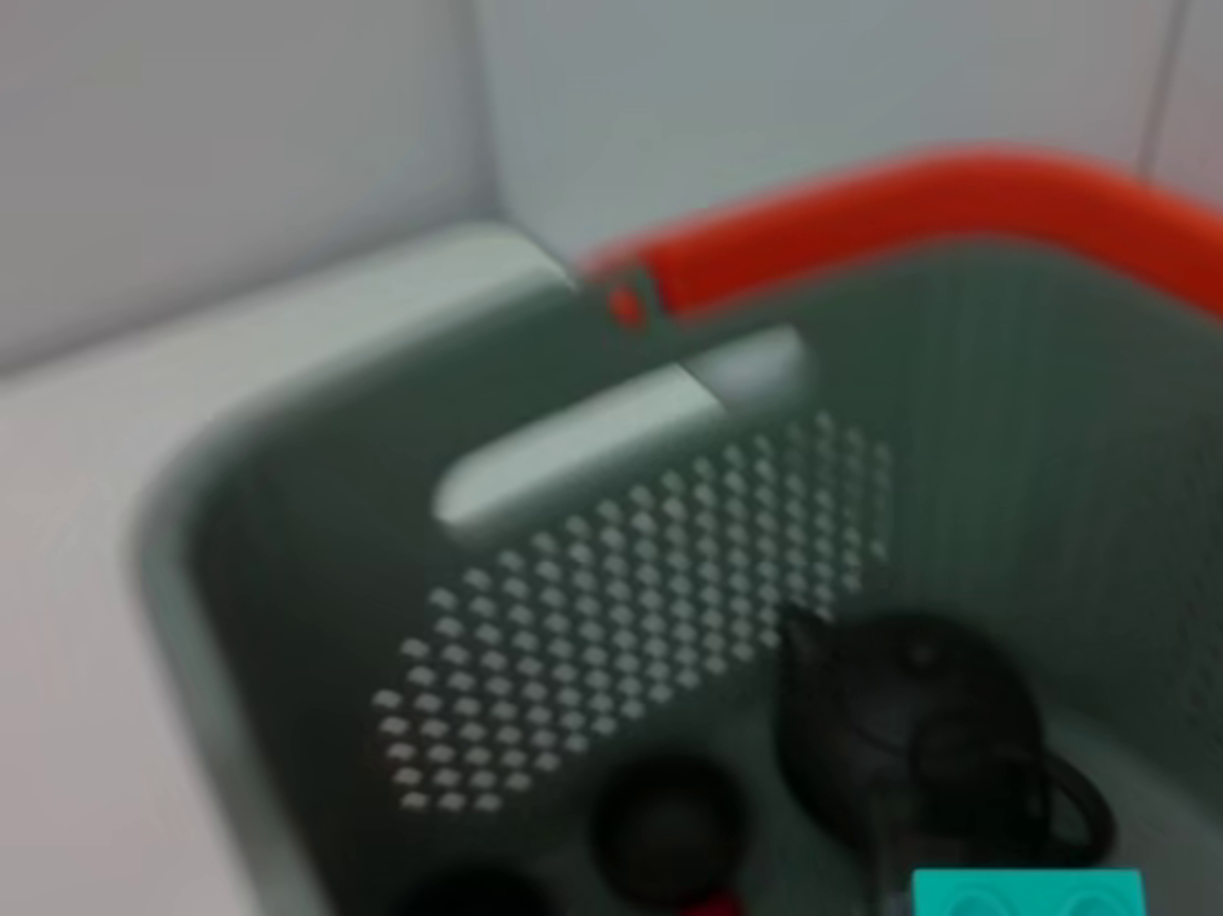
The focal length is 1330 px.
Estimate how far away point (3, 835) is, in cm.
42.5
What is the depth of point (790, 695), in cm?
40.7
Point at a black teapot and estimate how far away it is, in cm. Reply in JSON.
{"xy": [918, 717], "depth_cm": 37.8}
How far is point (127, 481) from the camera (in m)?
0.559
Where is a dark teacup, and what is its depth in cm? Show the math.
Position in the image: (666, 826)
Edges: (591, 834), (746, 834)
Size in pixels = 746 − 591 = 155 px
True size ≈ 4.6 cm
Depth = focal length × true size / size in pixels = 1330 × 4.6 / 155 = 39.5 cm
